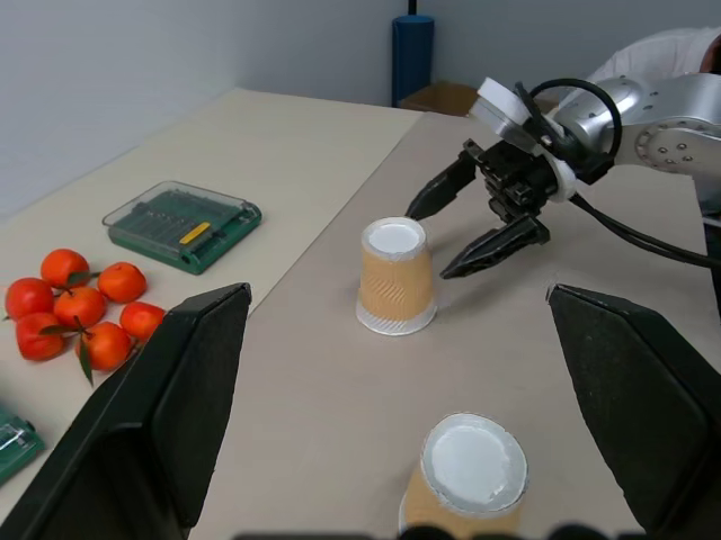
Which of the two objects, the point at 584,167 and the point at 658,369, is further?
the point at 584,167

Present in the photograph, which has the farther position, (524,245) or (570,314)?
(524,245)

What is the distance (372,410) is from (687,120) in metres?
0.292

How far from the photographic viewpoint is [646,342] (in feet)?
0.231

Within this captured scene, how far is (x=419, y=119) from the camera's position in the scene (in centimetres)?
73.5

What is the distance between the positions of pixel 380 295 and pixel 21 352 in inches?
11.96

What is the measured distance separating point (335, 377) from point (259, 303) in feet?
0.381

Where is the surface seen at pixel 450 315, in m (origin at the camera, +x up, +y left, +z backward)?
(-0.038, -0.078, -0.390)

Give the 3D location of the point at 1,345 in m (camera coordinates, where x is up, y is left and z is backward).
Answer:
(-0.066, 0.319, -0.389)

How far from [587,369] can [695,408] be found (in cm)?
2.7

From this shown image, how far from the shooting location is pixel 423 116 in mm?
743

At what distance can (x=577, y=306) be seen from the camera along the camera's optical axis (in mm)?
91

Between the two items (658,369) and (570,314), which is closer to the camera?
(658,369)

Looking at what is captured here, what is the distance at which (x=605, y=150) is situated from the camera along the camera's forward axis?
32.7cm

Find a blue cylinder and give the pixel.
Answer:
(414, 56)

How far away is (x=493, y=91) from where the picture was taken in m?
0.302

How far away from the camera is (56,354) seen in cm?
38.1

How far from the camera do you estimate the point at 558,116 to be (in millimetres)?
336
